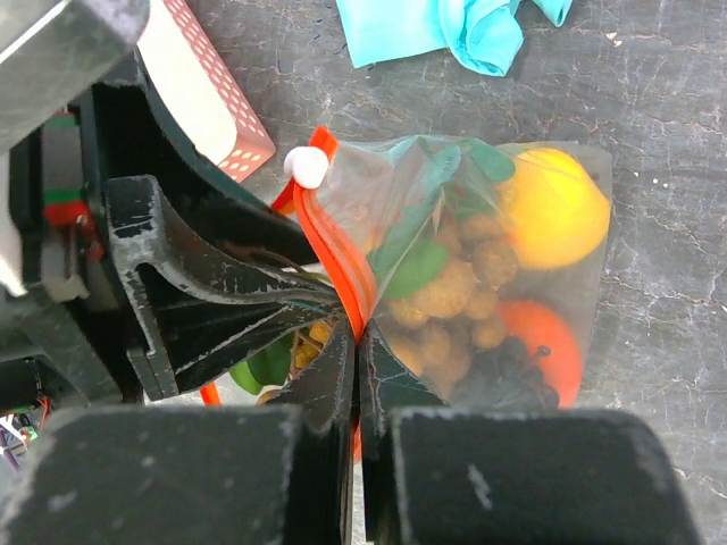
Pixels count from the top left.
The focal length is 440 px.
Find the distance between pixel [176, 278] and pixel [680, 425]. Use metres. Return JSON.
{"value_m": 0.371}
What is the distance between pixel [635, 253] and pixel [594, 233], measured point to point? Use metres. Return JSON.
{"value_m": 0.035}
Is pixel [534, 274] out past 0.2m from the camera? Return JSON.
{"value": true}
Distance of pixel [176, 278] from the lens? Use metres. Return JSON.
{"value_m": 0.103}
